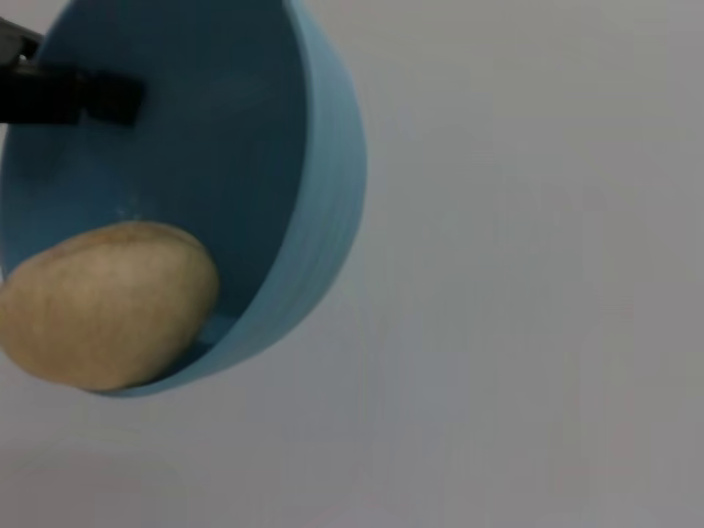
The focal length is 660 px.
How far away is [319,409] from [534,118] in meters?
0.252

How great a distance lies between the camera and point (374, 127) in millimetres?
471

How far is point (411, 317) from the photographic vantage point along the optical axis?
0.458m

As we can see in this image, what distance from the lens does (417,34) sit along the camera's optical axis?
47.7 centimetres

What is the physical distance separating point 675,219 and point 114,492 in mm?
424

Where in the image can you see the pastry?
(105, 303)

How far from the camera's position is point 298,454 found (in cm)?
45.2

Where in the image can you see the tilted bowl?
(320, 165)

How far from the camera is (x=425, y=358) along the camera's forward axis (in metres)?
0.455

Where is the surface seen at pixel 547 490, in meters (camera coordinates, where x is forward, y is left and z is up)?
(0.448, -0.125, -0.150)

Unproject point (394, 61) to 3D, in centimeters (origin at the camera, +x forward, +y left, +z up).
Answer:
(47.5, -2.5, 14.5)

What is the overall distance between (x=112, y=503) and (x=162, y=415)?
0.217 feet

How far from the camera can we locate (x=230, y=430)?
45.4 cm

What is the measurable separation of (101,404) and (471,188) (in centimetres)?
29.3

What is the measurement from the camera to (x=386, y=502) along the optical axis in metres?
0.449

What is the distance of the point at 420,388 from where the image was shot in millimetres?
454
